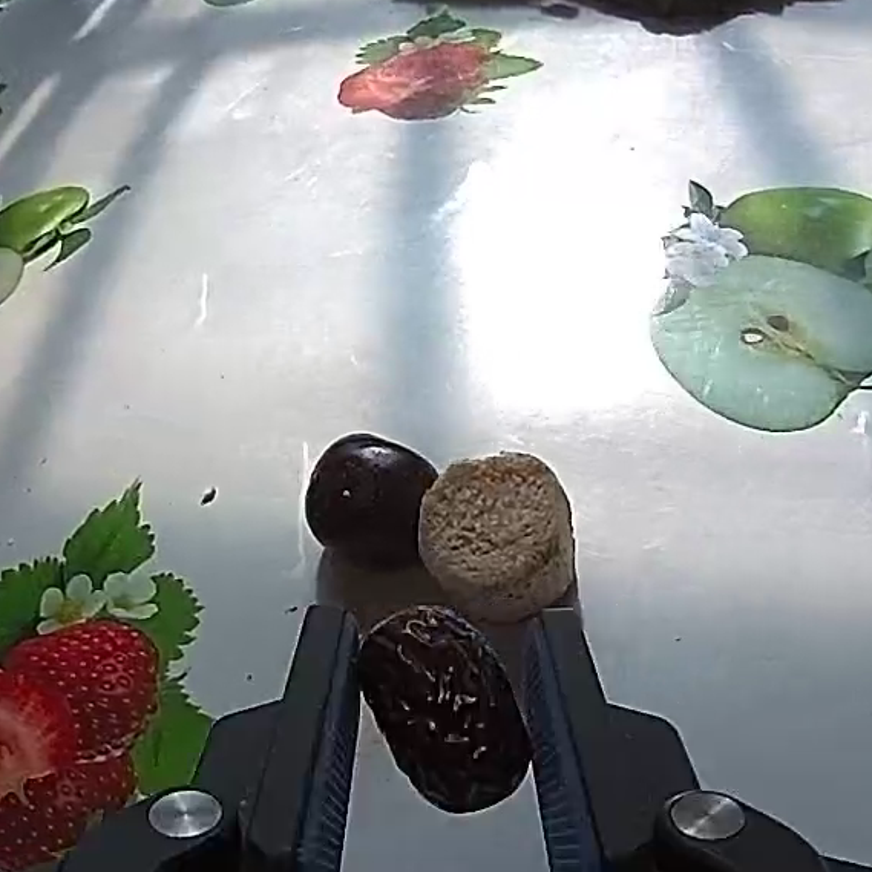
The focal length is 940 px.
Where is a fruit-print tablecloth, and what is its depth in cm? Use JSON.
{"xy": [445, 190], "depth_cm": 27.7}
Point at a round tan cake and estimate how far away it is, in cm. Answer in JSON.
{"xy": [498, 535], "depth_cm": 16.4}
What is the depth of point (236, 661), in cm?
17.9
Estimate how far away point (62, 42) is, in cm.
47.3
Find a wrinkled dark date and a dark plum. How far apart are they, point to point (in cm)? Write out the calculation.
Wrinkled dark date: pixel (445, 727), depth: about 11.0 cm
Dark plum: pixel (368, 500), depth: about 17.8 cm
Gap in the image plane: about 2.4 cm
Depth gap = 17.8 - 11.0 = 6.8 cm
Straight-line distance = sqrt(gap in the image plane^2 + depth gap^2) = sqrt(2.4^2 + 6.8^2) = 7.2 cm
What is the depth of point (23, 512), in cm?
21.9
